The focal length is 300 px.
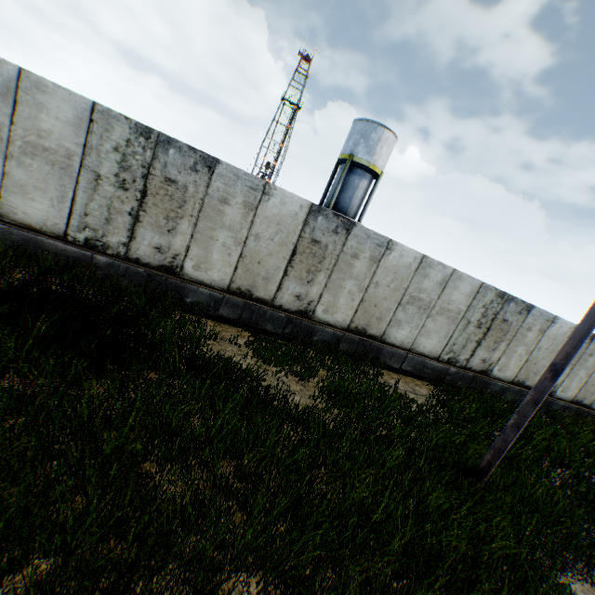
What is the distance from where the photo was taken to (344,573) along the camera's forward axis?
119 inches

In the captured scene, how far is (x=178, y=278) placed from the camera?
7371 mm

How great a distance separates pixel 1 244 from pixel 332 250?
720 cm

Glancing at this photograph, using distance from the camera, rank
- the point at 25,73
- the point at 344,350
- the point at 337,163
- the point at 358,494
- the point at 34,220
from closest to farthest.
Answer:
the point at 358,494
the point at 25,73
the point at 34,220
the point at 344,350
the point at 337,163

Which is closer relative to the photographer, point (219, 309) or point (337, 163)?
point (219, 309)

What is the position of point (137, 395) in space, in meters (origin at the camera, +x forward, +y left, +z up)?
(4.13, 2.23, -1.36)

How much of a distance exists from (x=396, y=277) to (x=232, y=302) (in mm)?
4722

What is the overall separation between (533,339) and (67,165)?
14.7 metres

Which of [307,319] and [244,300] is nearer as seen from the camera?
[244,300]

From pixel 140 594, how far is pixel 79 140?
739 centimetres

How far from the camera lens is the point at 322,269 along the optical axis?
319 inches

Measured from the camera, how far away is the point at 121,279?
707cm

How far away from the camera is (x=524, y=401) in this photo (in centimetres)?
515

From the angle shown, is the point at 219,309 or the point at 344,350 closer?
the point at 219,309

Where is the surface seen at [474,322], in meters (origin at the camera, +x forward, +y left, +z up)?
(9.87, -5.87, -0.82)

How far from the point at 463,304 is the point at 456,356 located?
1.94 metres

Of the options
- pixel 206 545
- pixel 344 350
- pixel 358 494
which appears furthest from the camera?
pixel 344 350

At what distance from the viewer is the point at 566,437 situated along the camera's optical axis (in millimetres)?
10195

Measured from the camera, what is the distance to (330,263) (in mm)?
8094

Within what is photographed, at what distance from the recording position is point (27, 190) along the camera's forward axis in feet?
20.2

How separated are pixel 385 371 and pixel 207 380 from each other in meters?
6.58

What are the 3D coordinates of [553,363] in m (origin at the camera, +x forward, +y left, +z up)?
(4.93, -4.24, -1.10)

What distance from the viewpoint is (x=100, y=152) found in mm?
6195
